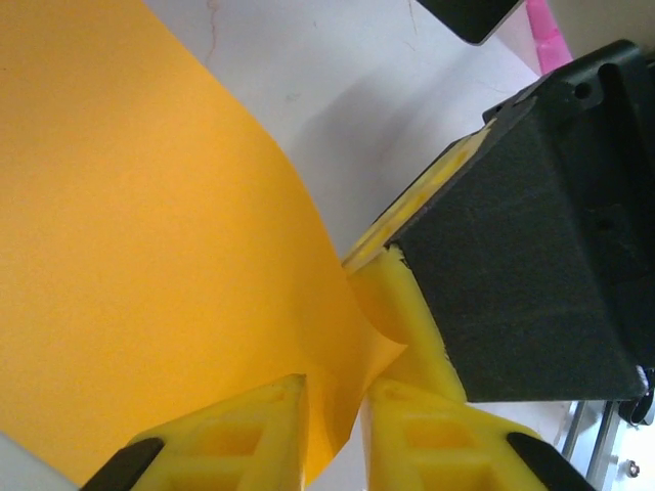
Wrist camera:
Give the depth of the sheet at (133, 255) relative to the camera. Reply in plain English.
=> The depth is 114 mm.
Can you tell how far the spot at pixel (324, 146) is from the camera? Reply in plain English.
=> That's 156 mm.
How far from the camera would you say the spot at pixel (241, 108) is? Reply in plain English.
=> Close to 138 mm.
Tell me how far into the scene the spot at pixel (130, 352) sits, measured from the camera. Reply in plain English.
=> I'd say 110 mm.
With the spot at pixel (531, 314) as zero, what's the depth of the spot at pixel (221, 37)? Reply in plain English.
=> Roughly 62 mm farther from the camera.
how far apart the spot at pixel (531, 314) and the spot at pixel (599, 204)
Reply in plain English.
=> I'd say 26 mm.
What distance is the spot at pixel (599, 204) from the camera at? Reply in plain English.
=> 78 mm.
